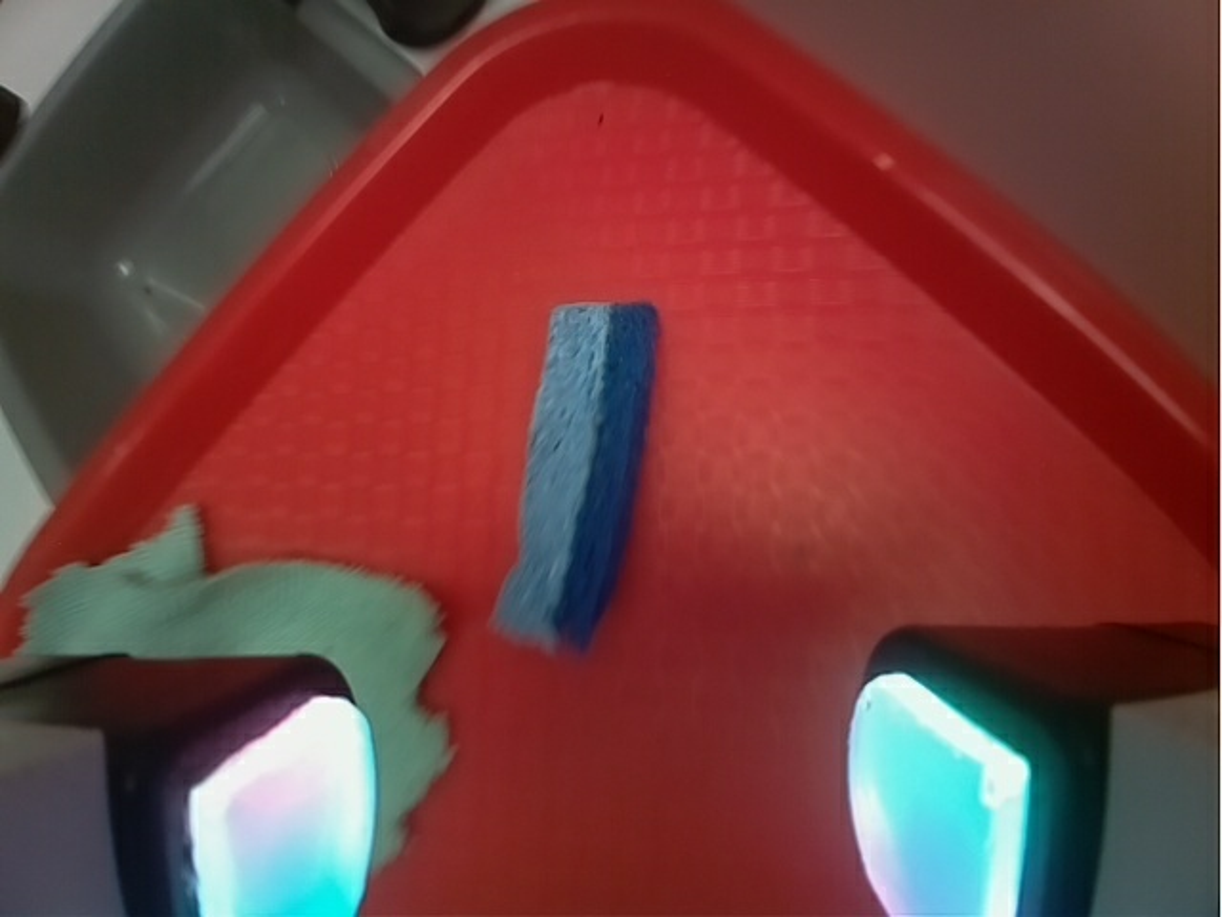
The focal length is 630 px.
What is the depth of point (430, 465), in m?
0.182
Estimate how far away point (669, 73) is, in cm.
17.7
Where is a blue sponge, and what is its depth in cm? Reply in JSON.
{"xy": [585, 474], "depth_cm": 16.0}
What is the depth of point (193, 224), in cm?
23.1
